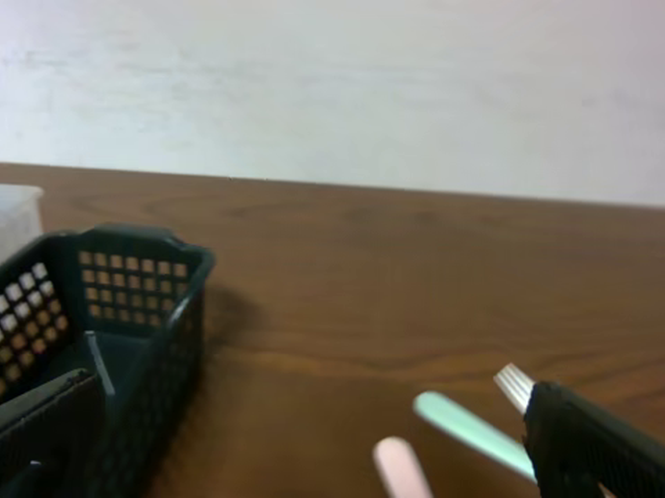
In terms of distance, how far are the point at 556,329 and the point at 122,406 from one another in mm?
336

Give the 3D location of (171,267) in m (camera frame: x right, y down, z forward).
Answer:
(-0.114, 0.013, 0.313)

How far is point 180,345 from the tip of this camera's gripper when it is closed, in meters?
0.196

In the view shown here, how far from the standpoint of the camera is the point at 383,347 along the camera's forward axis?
0.351 meters

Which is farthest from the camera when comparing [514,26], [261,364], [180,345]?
[514,26]

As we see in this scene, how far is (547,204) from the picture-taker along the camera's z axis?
1.961 ft

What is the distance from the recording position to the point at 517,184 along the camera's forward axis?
0.593 meters

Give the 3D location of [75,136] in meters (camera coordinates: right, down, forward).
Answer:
(-0.343, -0.151, 0.581)

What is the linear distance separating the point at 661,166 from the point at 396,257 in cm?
37.7

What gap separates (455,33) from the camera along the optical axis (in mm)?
498

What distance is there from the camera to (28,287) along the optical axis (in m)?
0.292

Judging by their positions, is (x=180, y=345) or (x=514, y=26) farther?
(x=514, y=26)

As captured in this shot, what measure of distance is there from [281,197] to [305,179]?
0.044 meters

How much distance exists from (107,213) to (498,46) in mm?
482

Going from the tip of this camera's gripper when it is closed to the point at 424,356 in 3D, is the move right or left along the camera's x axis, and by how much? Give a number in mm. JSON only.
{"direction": "right", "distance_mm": 75}

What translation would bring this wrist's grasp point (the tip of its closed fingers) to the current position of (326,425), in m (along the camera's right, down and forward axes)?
(0.000, 0.078, 0.192)

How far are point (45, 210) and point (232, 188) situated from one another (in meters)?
0.222

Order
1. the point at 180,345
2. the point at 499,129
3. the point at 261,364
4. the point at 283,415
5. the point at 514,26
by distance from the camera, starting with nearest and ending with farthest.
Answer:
the point at 180,345, the point at 283,415, the point at 261,364, the point at 514,26, the point at 499,129

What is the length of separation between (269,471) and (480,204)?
0.441 meters

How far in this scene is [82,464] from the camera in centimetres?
8.7

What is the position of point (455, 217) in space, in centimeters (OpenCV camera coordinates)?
(14.8, -3.8, 55.2)

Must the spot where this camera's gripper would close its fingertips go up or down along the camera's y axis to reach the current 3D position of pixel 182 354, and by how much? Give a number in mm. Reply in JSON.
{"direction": "down", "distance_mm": 31}

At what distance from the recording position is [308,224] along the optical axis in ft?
1.687

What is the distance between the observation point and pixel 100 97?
21.70 inches

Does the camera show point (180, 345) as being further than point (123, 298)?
No

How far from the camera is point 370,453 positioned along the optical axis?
0.894ft

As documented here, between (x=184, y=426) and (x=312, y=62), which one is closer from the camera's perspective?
(x=184, y=426)
